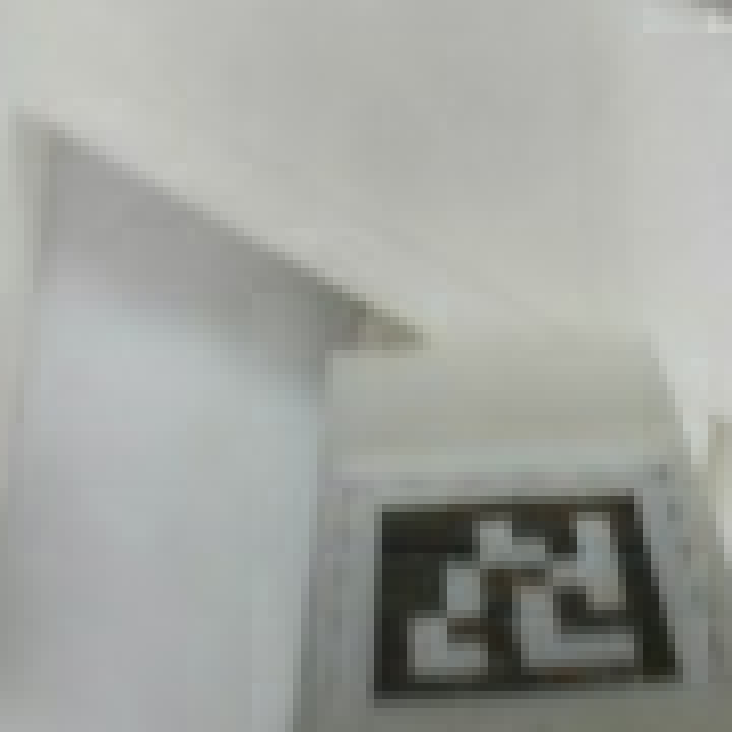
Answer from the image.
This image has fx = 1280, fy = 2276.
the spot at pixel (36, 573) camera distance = 0.158 meters
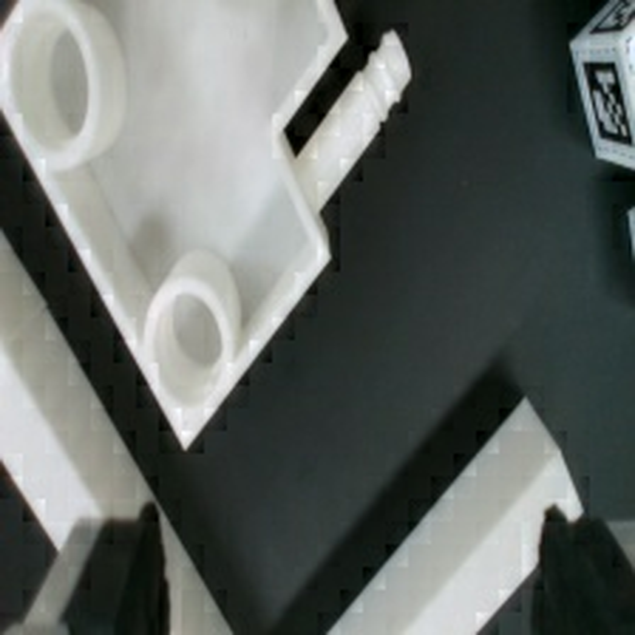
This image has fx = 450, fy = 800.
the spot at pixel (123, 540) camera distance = 0.075 meters
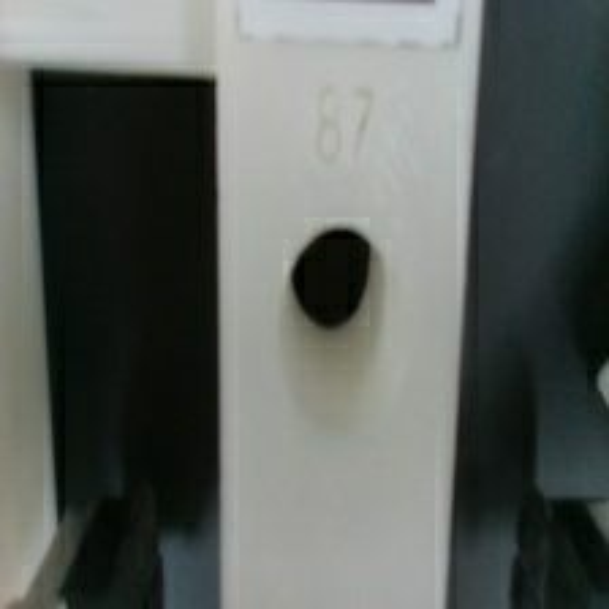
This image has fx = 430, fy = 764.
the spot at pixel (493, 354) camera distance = 0.085 meters
